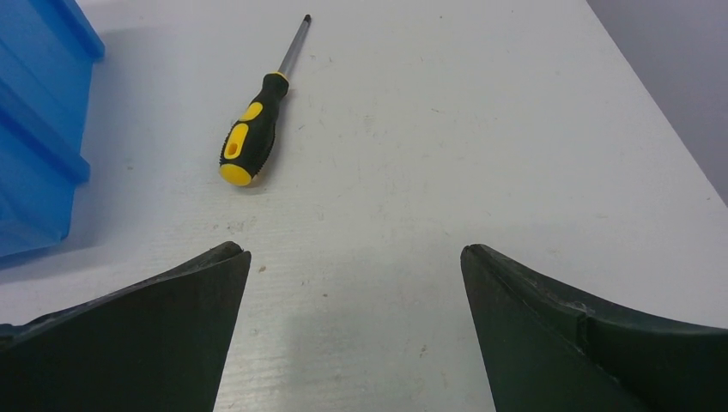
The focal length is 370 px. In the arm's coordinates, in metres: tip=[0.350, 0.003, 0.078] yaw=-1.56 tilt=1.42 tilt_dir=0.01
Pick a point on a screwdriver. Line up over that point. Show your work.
Screwdriver: at (251, 136)
Going straight down, the gripper lands at: (357, 306)
Error right in the image: about -0.070 m
Error up in the image: about 0.104 m
Image right, in the arm's axes = (cos(yaw), sin(yaw)) = (cos(-1.56), sin(-1.56)) = (0.011, -1.000)
Image up, in the arm's axes = (-sin(yaw), cos(yaw)) = (1.000, 0.011)
Move = error right * image right + error up * image up = -0.070 * (0.011, -1.000) + 0.104 * (1.000, 0.011) = (0.103, 0.071) m
Target = tip + move = (0.350, 0.003) + (0.103, 0.071) = (0.453, 0.074) m
Distance to move = sqrt(0.103^2 + 0.071^2) = 0.125 m
Lined up before moving (within 0.02 m)? 0.125 >= 0.02, so no
